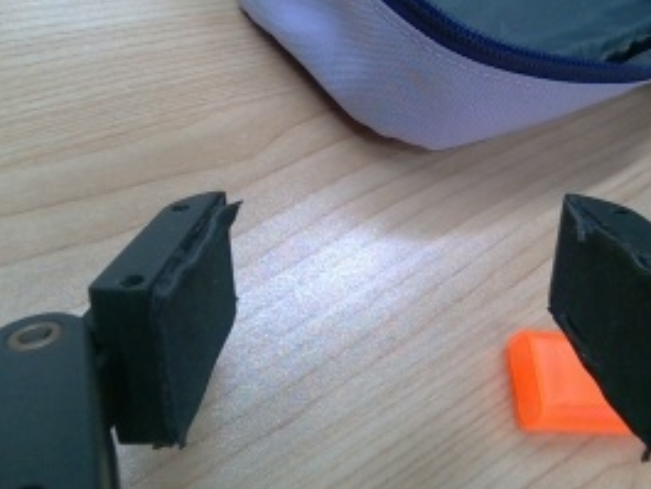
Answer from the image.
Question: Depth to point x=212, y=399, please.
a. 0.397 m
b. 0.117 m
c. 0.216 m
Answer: b

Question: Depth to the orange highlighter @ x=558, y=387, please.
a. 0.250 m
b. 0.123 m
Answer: b

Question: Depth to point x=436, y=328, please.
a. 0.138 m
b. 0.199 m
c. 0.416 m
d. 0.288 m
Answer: a

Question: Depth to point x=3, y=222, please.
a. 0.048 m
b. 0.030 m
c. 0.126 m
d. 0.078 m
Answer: c

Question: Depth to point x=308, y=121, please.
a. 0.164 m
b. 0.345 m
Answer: a

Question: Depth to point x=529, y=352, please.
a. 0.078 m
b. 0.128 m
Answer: b

